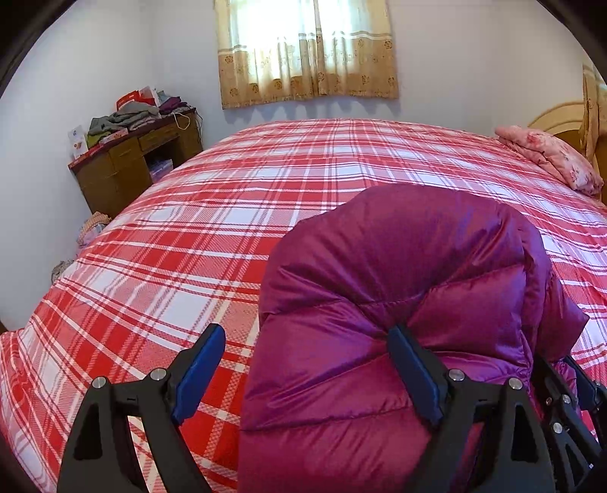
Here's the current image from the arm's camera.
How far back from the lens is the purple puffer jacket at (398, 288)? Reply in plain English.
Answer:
About 4.4 inches.
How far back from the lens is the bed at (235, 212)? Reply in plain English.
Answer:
About 13.3 inches.
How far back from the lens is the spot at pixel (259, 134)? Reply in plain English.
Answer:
About 32.7 inches.
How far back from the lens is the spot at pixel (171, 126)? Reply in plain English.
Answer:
About 58.2 inches.
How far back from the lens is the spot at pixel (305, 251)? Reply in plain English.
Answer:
About 4.9 inches.
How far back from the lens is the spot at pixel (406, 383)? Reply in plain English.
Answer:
About 3.1 inches.
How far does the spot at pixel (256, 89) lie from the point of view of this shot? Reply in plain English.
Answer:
61.1 inches or so.
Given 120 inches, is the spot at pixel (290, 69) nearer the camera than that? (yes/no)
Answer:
Yes.
